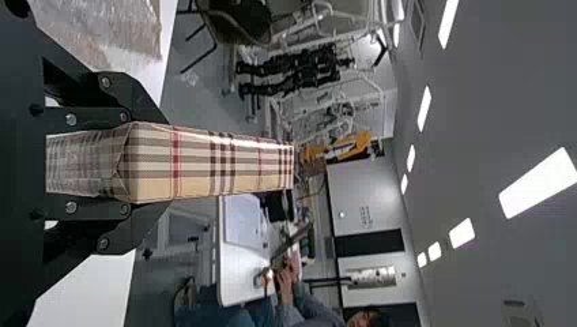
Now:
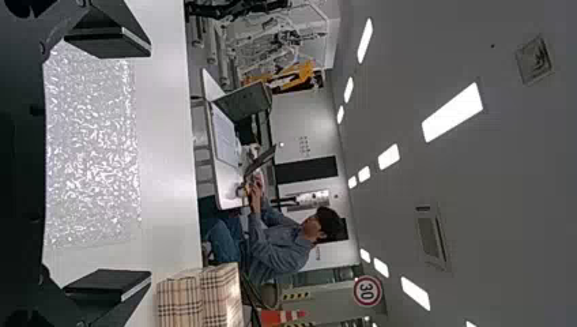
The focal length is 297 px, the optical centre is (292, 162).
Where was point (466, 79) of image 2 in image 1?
[549, 145]
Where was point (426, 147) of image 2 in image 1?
[507, 225]
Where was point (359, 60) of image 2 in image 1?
[420, 129]
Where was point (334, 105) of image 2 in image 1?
[396, 174]
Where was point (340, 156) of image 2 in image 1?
[407, 228]
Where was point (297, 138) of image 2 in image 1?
[357, 208]
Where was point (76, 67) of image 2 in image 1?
out of view
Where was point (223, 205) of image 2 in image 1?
[229, 298]
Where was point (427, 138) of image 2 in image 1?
[508, 213]
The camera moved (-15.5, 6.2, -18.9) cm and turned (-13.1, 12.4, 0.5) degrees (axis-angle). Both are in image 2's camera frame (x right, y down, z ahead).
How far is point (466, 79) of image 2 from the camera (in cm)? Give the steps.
In image 1: (549, 145)
Lens distortion: small
With the camera's turn undone = (549, 145) rotated by (13.1, -12.4, -0.5) degrees = (459, 80)
Parallax in x = 459 − 466 = -7 px, too small to triangulate
Depth by eye ≈ 278.3 cm
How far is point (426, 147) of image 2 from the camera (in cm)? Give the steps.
In image 1: (507, 225)
Lens distortion: small
With the camera's turn undone = (507, 225) rotated by (13.1, -12.4, -0.5) degrees = (418, 151)
Parallax in x = 418 − 426 = -8 px, too small to triangulate
Depth by eye ≈ 375.3 cm
